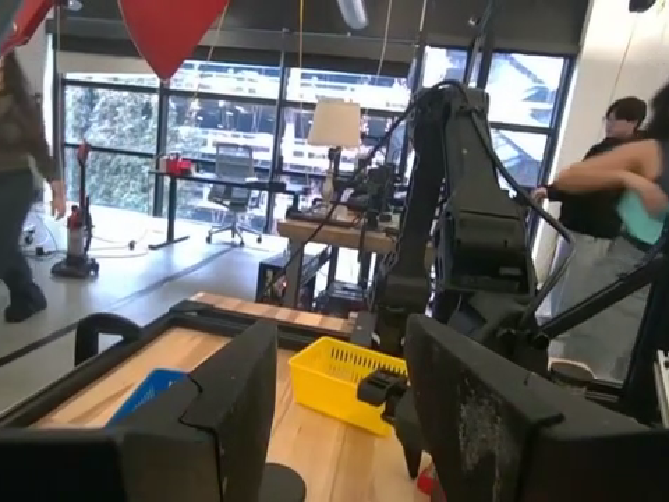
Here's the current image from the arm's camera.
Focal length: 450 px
How far is point column 279, row 166 from me, looking through this camera? Give it in feet.
15.3 ft.
How far is point column 526, row 417 from me, looking through this camera? Give it in feet.
0.2 ft.
How far is point column 528, row 105 from me, looking through this camera? Give it in feet.
13.0 ft.
How far is point column 340, row 57 from me, looking through this camera? Give it in feet.
14.7 ft.
How far is point column 70, row 269 from me, looking through this camera? Give it in feet.
11.3 ft.
How far is point column 237, row 141 from me, looking through this camera? Give it in feet.
15.5 ft.
